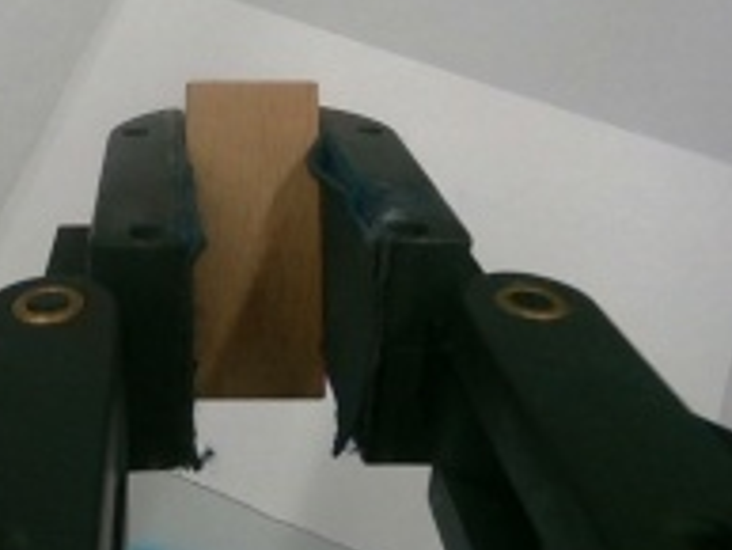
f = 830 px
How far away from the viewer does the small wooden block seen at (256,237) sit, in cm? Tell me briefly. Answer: Approximately 10.0 centimeters.
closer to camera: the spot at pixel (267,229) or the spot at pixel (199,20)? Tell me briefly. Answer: Looks like the spot at pixel (267,229).
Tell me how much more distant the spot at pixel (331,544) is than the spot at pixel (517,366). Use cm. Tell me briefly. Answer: Around 8.8 centimeters deeper.
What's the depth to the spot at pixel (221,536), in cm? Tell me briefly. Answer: It's roughly 15.9 centimeters from the lens.
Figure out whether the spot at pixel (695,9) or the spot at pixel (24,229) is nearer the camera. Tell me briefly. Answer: The nearer one is the spot at pixel (24,229).
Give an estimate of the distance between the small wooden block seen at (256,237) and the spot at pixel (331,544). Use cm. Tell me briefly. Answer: Estimated: 8.4 centimeters.
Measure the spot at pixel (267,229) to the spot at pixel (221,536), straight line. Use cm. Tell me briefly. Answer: Around 8.3 centimeters, point to point.
